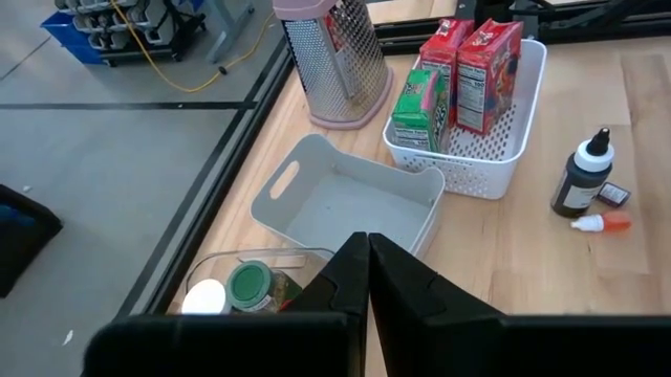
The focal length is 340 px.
Input: Looking at this picture, how long is the box near (488, 57)?
Output: 13.3 cm.
